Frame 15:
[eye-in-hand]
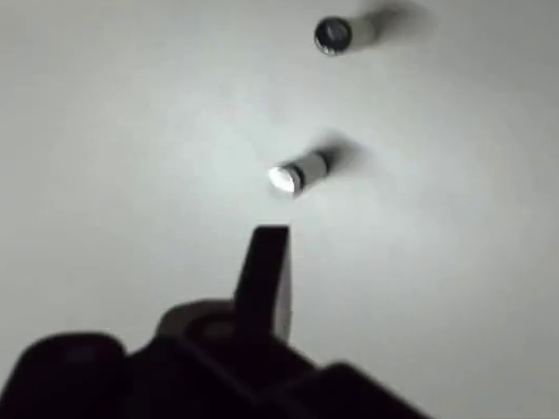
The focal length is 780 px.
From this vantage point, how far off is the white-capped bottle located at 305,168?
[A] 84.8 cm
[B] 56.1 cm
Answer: B
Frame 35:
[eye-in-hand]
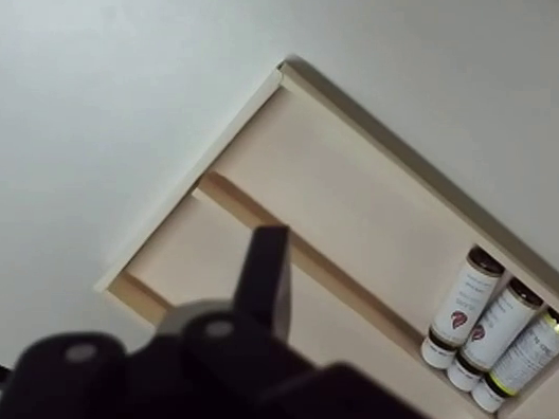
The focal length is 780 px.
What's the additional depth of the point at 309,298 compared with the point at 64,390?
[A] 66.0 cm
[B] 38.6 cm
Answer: B
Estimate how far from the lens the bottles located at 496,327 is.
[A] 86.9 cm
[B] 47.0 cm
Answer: B
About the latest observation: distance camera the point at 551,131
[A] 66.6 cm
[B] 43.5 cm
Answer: B
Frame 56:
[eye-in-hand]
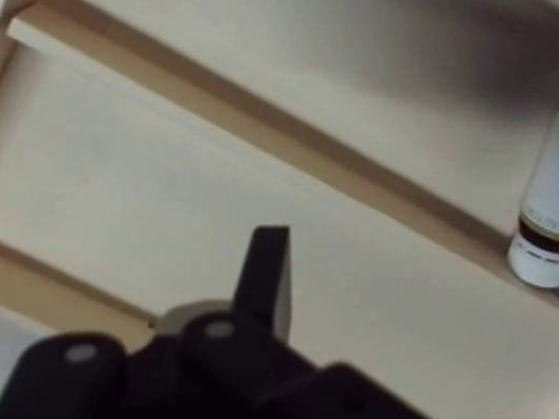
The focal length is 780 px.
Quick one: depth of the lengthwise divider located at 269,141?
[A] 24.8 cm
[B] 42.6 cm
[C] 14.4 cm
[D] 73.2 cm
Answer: A
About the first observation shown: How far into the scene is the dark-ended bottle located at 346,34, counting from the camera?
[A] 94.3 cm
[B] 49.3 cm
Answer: B
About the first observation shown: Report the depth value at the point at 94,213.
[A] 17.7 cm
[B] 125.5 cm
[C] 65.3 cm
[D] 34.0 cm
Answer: C
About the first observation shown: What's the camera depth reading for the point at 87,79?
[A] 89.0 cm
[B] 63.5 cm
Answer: B
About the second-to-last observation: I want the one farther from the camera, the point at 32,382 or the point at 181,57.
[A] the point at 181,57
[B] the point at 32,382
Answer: A
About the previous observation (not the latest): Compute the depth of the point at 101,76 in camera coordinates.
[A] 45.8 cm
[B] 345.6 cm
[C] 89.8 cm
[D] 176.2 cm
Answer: A
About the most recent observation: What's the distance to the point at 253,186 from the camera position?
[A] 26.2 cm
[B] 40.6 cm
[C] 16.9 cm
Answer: A
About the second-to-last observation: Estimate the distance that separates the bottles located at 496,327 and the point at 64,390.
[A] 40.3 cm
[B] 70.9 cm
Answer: A
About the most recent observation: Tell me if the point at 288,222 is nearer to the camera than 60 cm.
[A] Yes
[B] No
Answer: A
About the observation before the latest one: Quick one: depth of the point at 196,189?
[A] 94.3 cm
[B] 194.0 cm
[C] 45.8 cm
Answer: C
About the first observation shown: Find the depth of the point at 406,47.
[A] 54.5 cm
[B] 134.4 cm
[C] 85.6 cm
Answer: A
